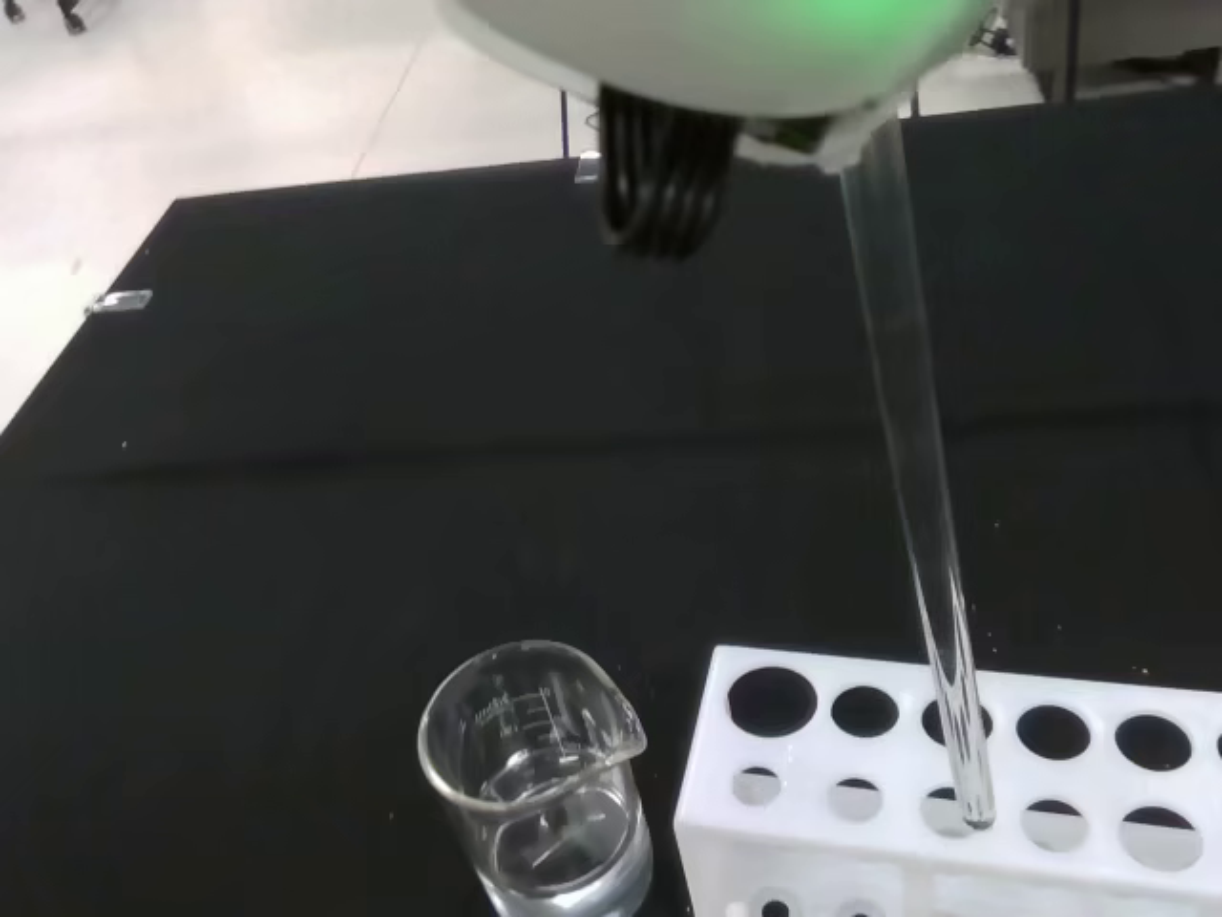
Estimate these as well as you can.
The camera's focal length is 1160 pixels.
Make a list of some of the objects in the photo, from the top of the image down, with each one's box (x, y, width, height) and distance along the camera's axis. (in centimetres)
glass beaker: [418, 642, 233, 275]; 44.3 cm
white test tube rack: [674, 648, 548, 269]; 36.2 cm

